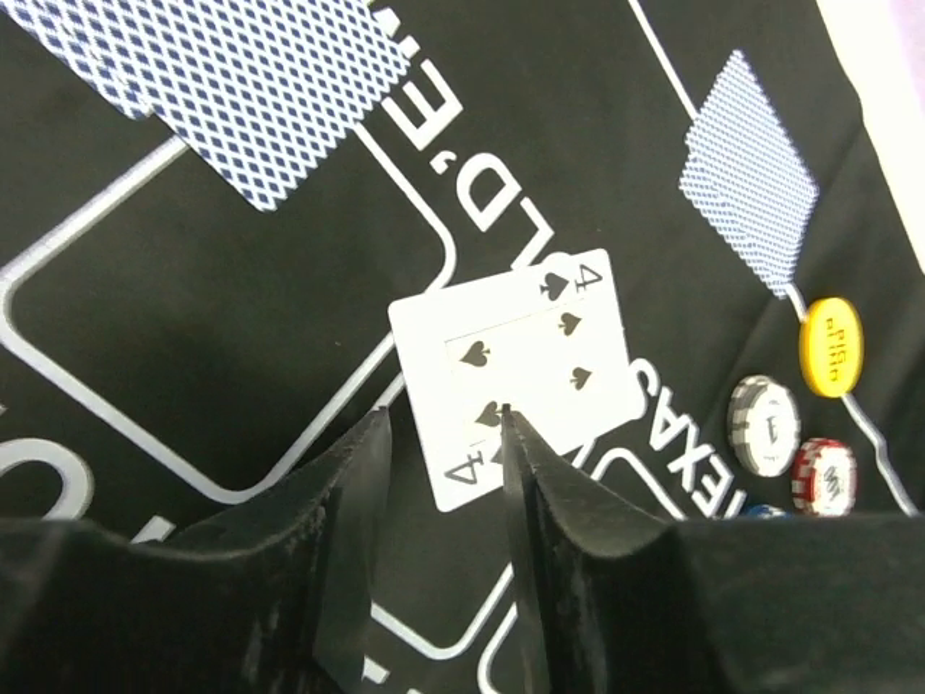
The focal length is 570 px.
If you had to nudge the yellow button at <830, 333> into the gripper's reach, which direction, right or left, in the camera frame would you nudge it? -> left
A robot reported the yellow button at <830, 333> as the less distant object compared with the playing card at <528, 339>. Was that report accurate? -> no
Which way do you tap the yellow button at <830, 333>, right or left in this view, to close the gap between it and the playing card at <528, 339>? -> left
